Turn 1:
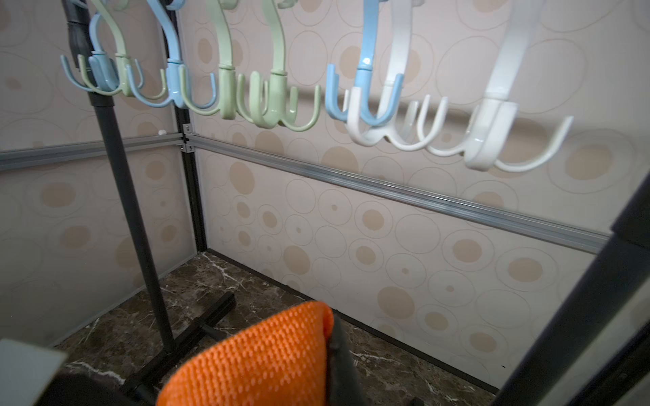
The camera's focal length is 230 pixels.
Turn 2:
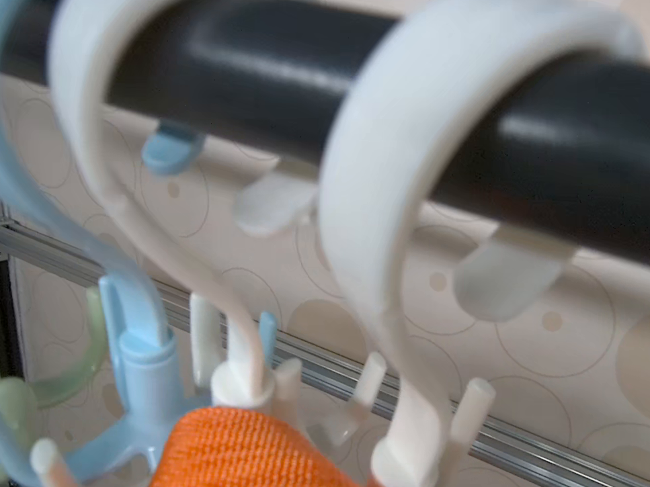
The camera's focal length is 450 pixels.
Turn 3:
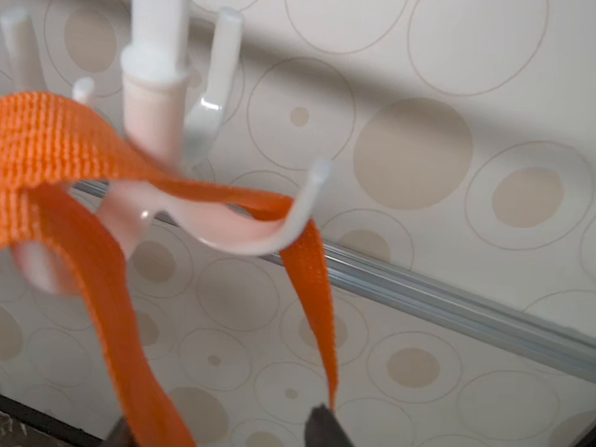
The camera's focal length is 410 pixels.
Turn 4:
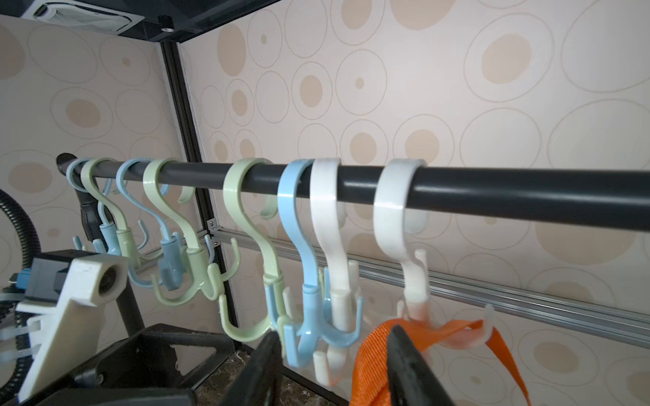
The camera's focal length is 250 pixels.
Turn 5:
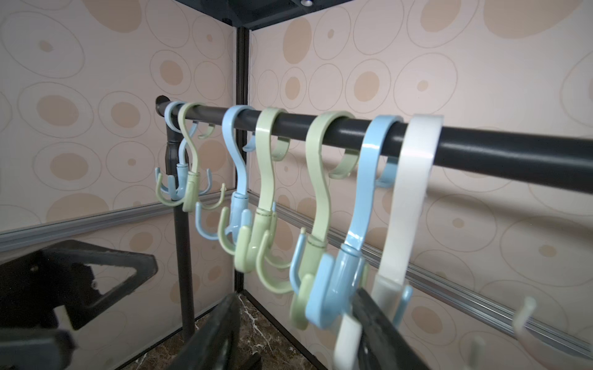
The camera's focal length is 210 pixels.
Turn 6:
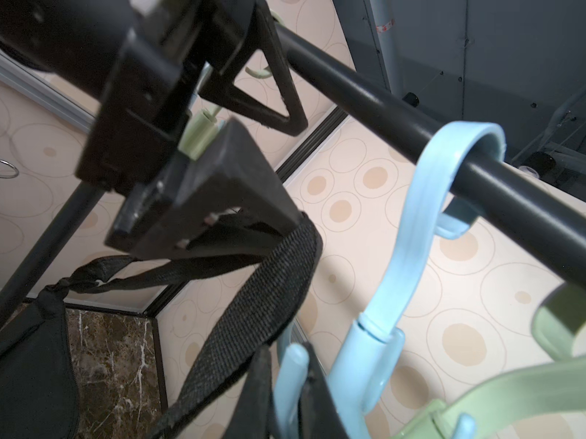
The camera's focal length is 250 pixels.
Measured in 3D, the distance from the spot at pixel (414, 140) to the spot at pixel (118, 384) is 78.1 centimetres.
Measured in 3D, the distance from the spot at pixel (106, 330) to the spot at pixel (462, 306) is 82.9 centimetres.
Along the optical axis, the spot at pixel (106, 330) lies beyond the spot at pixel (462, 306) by 21.3 centimetres.
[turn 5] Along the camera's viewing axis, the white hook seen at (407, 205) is 9.3 centimetres out.
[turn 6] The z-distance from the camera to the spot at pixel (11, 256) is 52.0 centimetres.
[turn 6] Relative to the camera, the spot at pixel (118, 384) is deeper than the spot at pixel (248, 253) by 46.0 centimetres.
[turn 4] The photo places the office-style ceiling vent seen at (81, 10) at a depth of 49.7 centimetres.
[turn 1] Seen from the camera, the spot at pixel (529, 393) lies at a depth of 18.9 centimetres.
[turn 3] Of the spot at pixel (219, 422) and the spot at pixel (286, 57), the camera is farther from the spot at pixel (219, 422).
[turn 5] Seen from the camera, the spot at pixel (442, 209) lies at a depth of 40.0 centimetres.
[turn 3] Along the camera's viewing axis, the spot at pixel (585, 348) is 47.2 centimetres out.
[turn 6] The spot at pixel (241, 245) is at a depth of 11.2 centimetres.
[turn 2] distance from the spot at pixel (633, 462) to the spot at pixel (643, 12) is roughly 35.0 centimetres
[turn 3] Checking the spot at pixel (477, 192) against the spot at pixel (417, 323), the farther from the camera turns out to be the spot at pixel (417, 323).
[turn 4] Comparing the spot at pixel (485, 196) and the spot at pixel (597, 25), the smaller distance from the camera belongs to the spot at pixel (485, 196).
